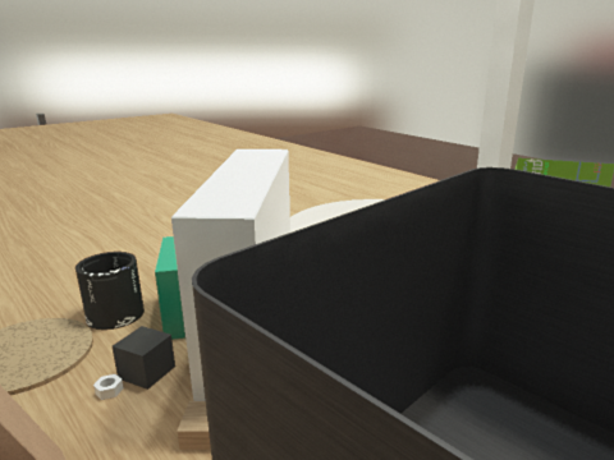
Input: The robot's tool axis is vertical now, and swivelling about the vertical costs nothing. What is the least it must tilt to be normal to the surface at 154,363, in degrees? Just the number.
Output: 90
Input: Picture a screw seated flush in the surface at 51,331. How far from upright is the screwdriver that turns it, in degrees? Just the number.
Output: 0
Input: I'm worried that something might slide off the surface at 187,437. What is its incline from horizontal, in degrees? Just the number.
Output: 89
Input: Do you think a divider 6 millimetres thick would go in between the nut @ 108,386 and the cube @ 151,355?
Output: no
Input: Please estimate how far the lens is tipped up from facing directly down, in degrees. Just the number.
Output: 68
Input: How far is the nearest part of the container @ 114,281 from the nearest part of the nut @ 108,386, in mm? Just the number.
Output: 79
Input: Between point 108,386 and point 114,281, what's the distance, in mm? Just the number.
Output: 94
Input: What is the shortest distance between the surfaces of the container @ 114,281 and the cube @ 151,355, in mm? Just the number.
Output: 57
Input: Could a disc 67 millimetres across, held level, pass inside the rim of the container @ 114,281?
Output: no
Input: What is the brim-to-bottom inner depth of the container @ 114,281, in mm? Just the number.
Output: 51
